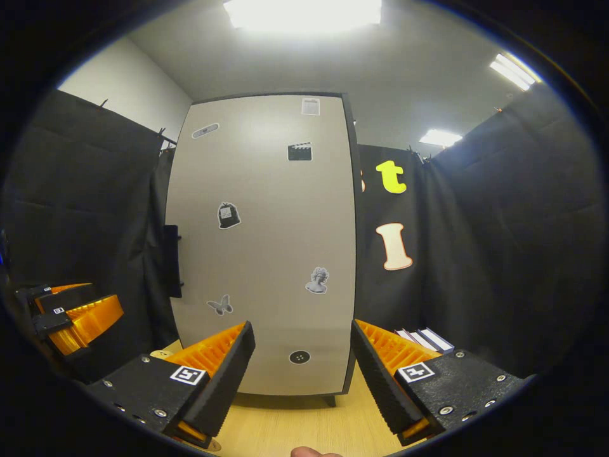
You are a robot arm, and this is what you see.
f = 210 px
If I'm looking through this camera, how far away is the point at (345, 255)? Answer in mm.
358 mm.
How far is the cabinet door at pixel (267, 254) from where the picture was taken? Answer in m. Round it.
0.35 m.
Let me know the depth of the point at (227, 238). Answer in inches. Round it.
14 in.
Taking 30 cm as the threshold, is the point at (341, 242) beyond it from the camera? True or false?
True.
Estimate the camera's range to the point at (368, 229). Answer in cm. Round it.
127 cm.
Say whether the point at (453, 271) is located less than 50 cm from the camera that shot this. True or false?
False.
